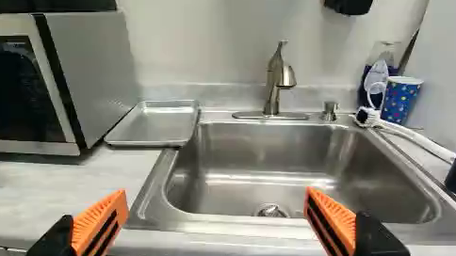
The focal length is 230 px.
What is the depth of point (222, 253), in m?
0.353
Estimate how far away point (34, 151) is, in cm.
52.3
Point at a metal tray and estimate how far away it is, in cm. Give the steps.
Pixel: (155, 123)
Edge pixels: (120, 123), (196, 123)
Size in pixels = 196 − 120 = 76 px
Actual size ≈ 23.6 cm
Distance from the camera = focal length × actual size / size in pixels = 230 × 23.6 / 76 = 71.4 cm
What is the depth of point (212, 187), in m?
0.773
